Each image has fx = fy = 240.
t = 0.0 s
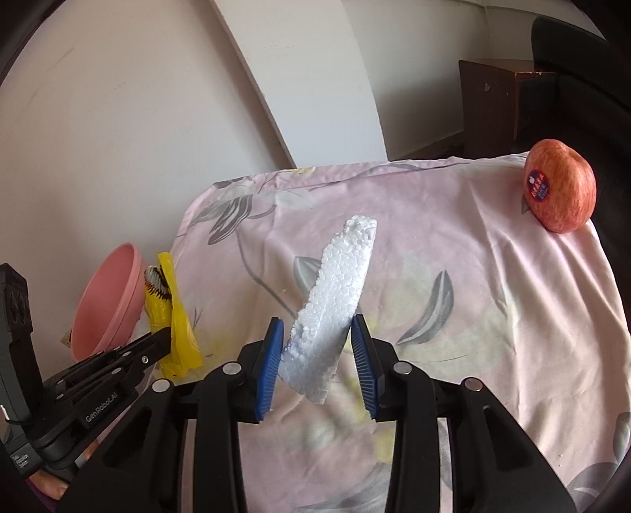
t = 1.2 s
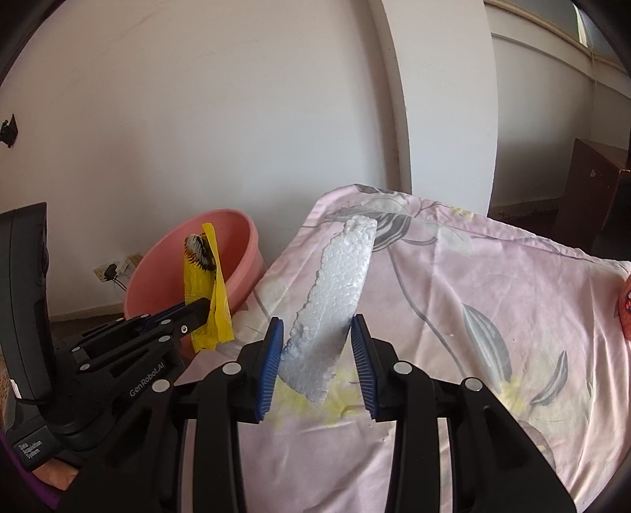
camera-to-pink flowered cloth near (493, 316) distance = 17 centimetres.
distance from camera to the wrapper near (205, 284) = 17 centimetres.
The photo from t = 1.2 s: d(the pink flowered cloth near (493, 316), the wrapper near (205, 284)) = 25 centimetres.
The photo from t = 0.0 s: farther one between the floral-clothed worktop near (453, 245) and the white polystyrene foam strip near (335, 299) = The floral-clothed worktop.
